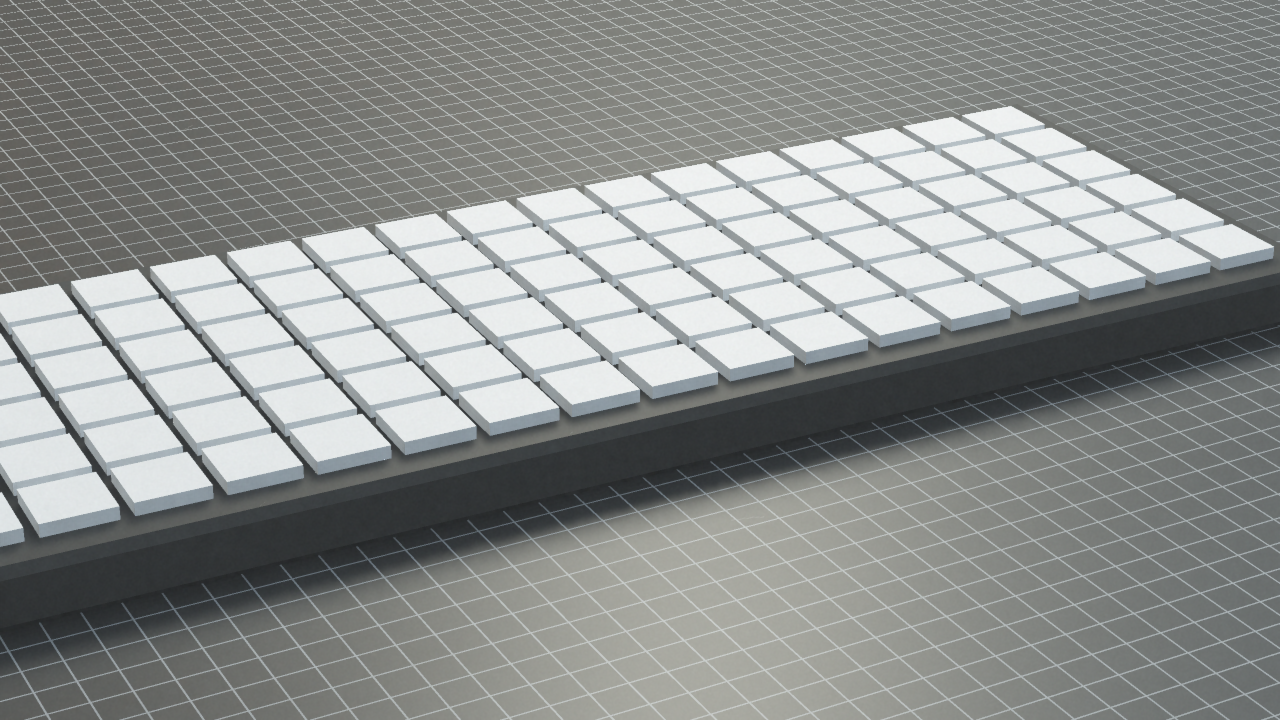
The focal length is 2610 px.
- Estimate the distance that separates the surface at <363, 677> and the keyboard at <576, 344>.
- 11.7 cm.
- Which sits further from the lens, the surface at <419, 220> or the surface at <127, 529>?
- The surface at <419, 220>.
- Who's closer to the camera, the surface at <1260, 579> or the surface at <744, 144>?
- The surface at <1260, 579>.
